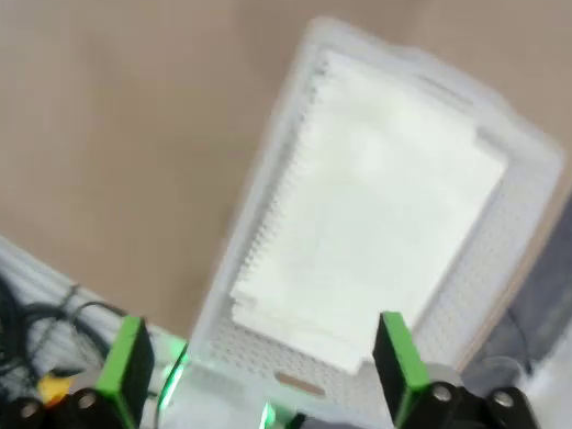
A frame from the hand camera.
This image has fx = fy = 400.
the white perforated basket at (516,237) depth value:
0.281 meters
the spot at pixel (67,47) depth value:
0.331 meters
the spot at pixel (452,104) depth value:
0.286 meters
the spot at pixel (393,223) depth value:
0.355 meters
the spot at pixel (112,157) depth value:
0.357 meters
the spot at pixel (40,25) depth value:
0.325 meters
